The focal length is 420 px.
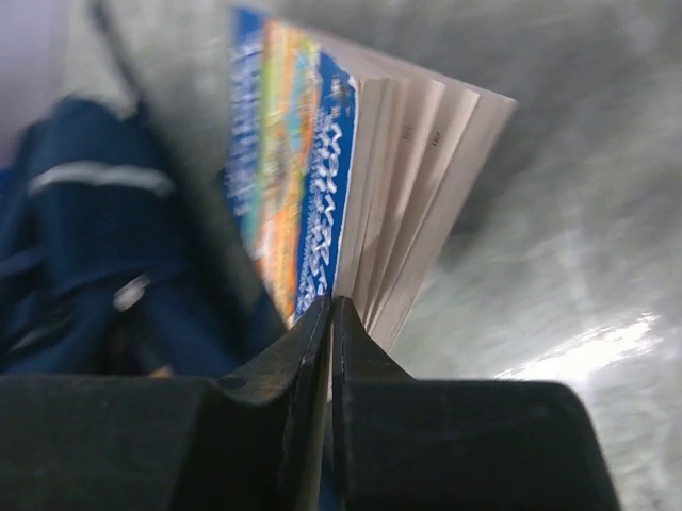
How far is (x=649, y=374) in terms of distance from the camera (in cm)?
17.9

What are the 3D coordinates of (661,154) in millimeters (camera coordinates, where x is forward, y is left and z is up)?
(160, -120, 38)

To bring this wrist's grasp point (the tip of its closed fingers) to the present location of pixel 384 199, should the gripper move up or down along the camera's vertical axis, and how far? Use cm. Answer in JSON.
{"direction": "up", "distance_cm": 3.7}

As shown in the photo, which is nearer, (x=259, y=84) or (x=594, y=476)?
(x=594, y=476)

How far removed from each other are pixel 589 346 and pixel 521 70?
13.0cm

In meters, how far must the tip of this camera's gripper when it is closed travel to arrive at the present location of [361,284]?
0.01

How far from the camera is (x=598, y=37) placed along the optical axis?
6.48 inches

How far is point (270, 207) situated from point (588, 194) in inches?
5.82

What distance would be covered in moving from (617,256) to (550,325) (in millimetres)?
45

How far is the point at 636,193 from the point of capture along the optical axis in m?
0.17

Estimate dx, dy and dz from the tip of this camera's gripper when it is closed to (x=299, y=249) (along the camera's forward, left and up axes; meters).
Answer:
(0.029, 0.016, 0.020)

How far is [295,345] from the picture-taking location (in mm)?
96

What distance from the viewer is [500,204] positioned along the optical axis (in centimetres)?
20.6

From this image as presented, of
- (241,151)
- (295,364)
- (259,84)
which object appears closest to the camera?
(295,364)

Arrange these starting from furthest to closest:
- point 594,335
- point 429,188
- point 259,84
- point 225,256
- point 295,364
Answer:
point 225,256, point 259,84, point 594,335, point 429,188, point 295,364

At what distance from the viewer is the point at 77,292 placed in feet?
0.85

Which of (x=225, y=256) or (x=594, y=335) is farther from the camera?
(x=225, y=256)

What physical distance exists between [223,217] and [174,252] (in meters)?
0.08

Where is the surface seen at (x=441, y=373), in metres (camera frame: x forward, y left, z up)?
(0.251, -0.055, -0.072)

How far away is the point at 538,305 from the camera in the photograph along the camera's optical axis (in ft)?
0.67

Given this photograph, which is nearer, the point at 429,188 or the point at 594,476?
the point at 594,476

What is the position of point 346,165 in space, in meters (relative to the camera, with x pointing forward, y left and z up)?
(0.136, 0.001, 0.029)

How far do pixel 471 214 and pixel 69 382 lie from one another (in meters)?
0.20

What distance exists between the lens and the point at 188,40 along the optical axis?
345 mm

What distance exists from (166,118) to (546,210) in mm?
350

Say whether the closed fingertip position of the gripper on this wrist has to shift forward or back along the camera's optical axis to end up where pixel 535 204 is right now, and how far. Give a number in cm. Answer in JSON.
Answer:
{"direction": "forward", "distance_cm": 4.5}

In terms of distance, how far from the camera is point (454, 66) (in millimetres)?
205
